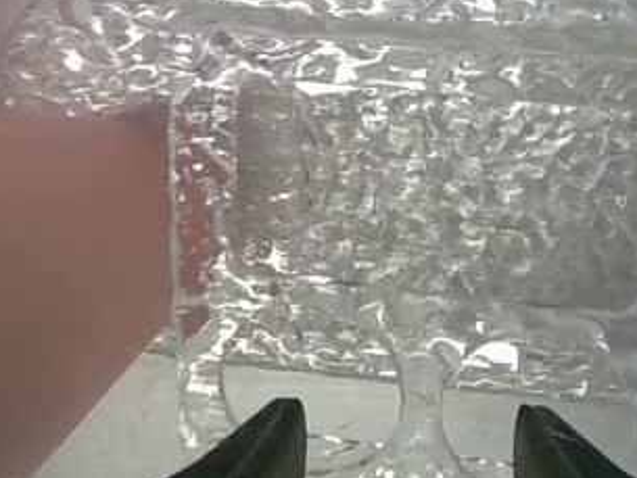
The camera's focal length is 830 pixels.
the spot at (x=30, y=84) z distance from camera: 10.0 in
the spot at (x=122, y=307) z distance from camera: 7.2 in
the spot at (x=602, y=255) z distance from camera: 8.2 in
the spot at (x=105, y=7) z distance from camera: 9.5 in
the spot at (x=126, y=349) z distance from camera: 7.6 in
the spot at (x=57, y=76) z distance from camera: 9.8 in
